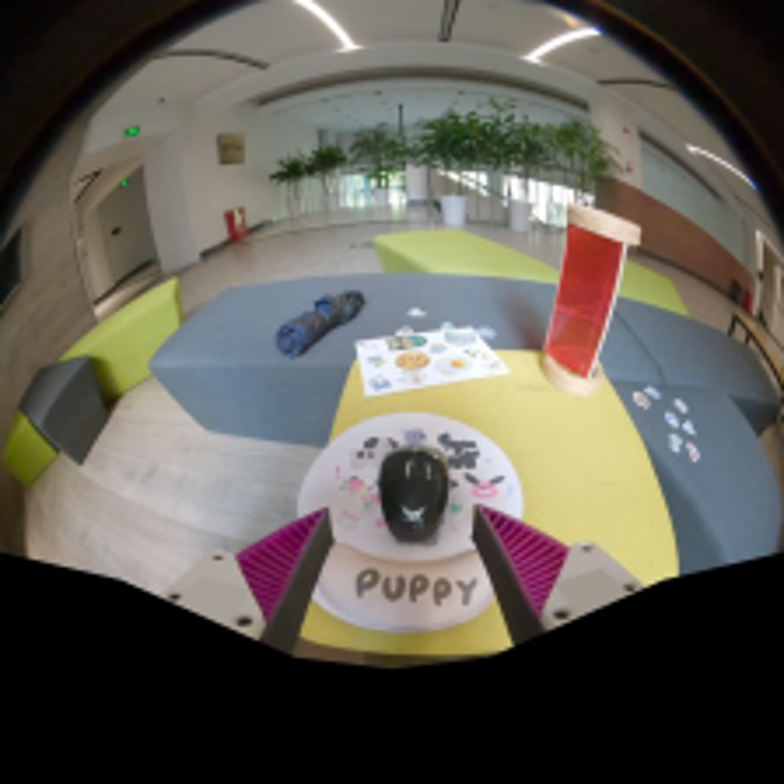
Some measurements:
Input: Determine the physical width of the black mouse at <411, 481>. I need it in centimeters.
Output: 5.6 cm.
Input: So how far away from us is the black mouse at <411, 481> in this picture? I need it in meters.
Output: 0.249 m.
